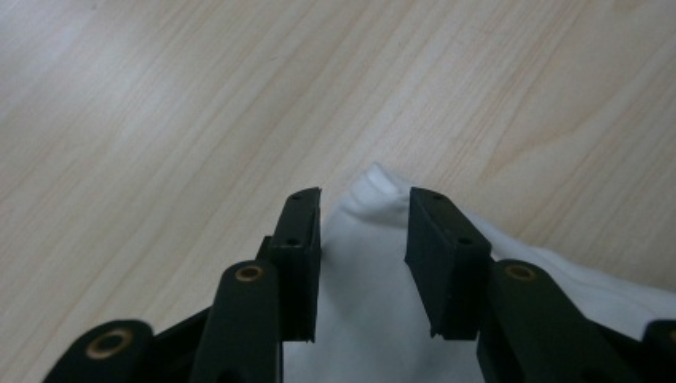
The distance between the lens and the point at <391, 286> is 4.1 inches.
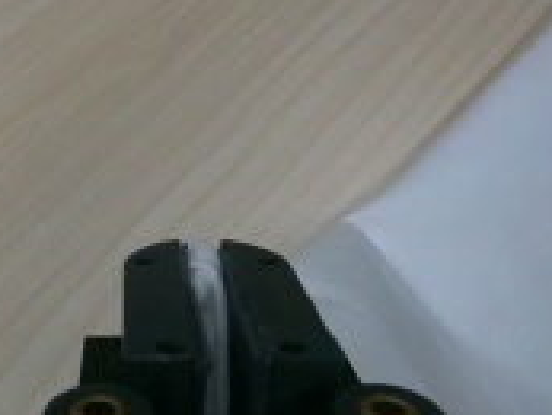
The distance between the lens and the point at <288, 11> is 12.0 inches.
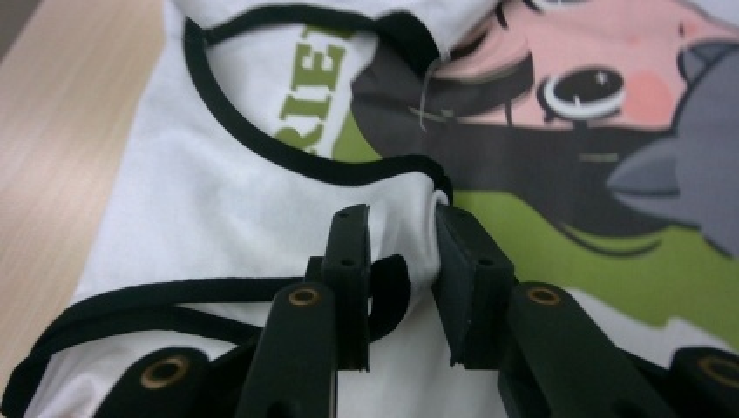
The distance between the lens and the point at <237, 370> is 2.5 inches.
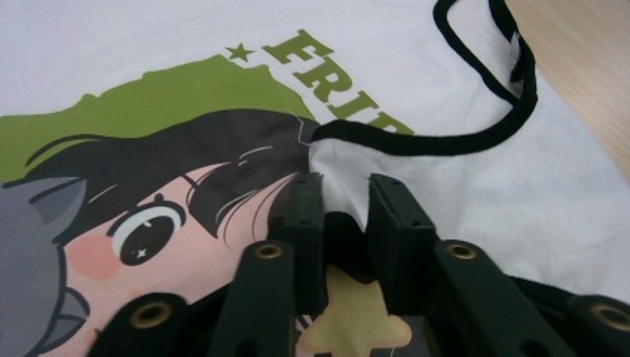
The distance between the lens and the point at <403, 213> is 3.0 inches.
